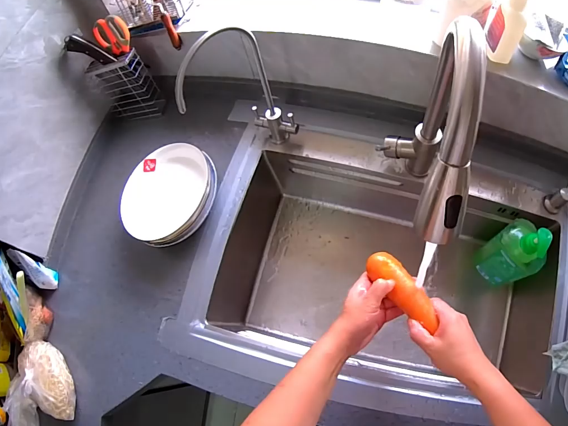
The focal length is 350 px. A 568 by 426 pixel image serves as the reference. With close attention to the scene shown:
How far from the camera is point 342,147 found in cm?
68.2

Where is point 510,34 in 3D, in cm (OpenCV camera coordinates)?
(32.1, -30.0, 40.6)

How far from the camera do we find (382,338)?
0.700 m

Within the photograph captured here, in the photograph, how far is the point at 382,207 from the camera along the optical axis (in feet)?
2.721

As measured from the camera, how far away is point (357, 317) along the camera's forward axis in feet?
1.356

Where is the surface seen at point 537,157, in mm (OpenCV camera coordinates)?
(510, -135, 573)

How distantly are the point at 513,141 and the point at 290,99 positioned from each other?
48.1cm

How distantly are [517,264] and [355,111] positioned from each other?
1.494ft

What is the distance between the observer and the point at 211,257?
645 mm

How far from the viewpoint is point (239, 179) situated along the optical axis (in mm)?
685

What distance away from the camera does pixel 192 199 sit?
629 mm

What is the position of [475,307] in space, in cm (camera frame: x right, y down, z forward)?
(58.0, 29.0, 91.5)

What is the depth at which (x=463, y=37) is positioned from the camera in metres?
0.243

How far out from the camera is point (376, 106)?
66.8 centimetres

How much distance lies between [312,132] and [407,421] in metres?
0.587
